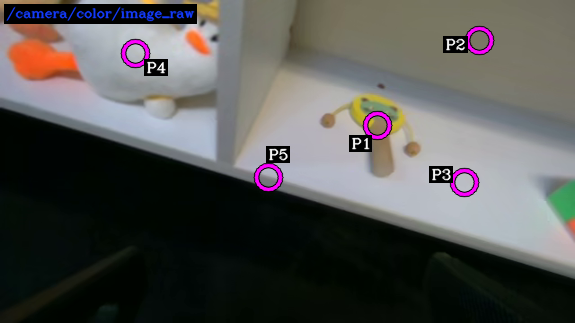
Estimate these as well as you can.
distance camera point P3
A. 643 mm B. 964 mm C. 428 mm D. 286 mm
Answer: D
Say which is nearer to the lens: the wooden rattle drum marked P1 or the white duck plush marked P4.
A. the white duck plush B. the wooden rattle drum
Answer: A
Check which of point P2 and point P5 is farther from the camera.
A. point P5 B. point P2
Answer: B
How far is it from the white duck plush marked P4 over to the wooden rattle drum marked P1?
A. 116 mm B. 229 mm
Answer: B
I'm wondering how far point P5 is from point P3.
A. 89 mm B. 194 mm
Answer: B
